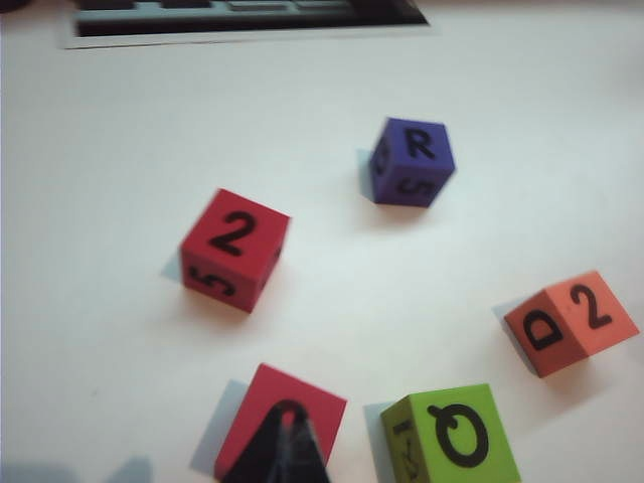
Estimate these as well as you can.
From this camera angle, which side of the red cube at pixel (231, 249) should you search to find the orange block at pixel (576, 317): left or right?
right
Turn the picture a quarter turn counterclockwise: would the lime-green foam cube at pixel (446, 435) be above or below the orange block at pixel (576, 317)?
below
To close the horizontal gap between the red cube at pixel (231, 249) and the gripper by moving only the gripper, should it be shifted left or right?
left
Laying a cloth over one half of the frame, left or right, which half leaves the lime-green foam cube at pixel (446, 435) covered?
right
